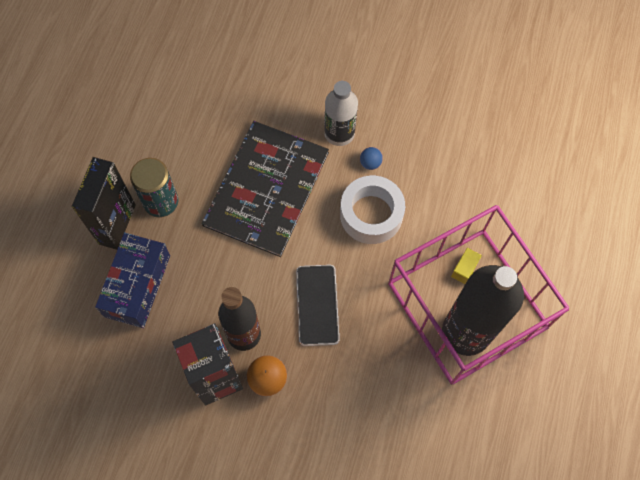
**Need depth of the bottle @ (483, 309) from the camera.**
Roughly 1.19 m.

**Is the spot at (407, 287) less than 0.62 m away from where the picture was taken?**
No.

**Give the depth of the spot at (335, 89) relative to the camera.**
The camera is 1.41 m from the spot at (335, 89).

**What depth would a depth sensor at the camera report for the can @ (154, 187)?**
Somewhere near 1.39 m.

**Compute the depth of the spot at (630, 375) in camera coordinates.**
About 1.40 m.

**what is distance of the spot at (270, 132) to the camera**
Approximately 1.54 m.

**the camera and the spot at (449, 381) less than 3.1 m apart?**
Yes.

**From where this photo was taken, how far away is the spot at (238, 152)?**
That's 1.53 m.

